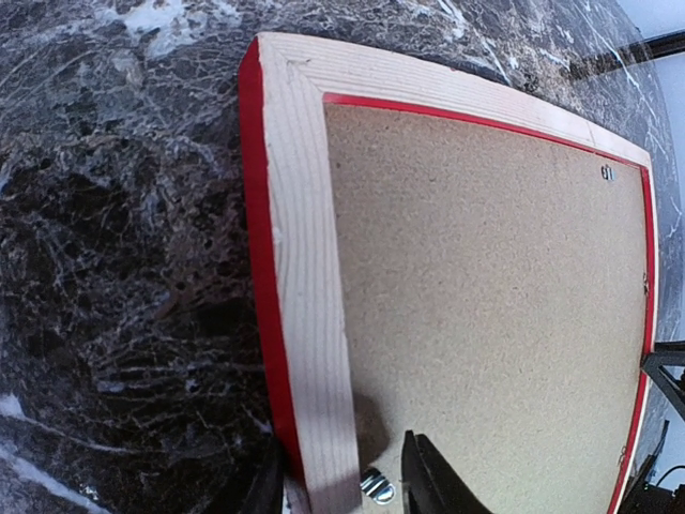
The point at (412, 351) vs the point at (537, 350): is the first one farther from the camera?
no
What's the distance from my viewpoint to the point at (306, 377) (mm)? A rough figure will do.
Approximately 83 mm.
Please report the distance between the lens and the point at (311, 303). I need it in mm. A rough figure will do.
83 mm, roughly.
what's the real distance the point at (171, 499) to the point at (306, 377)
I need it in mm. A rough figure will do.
It's about 56 mm.
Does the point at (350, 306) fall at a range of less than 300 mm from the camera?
yes
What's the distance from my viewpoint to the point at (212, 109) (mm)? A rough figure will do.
87 mm.
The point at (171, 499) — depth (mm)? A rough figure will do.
The camera is 81 mm from the point at (171, 499).
